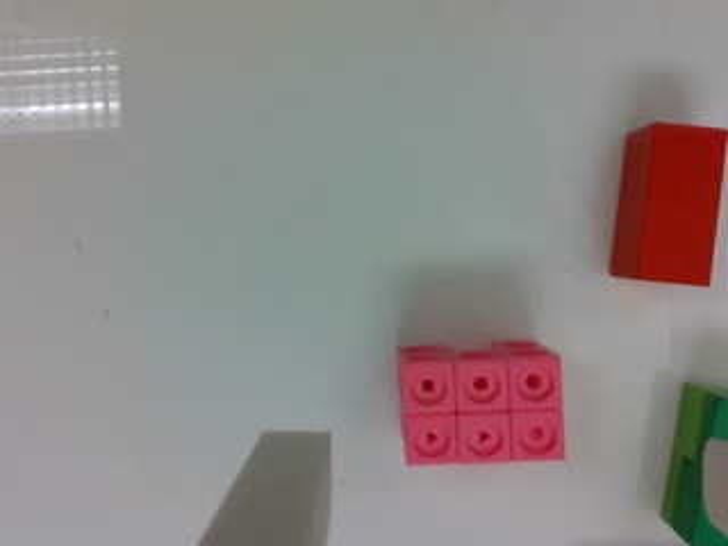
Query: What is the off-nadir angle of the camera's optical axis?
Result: 3 deg.
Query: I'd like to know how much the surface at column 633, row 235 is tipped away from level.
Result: 87 deg.
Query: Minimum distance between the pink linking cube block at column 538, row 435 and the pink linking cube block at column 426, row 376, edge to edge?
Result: 22 millimetres.
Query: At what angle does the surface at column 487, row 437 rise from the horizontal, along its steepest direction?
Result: 6 deg.
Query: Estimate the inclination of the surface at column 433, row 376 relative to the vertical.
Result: 74 deg.
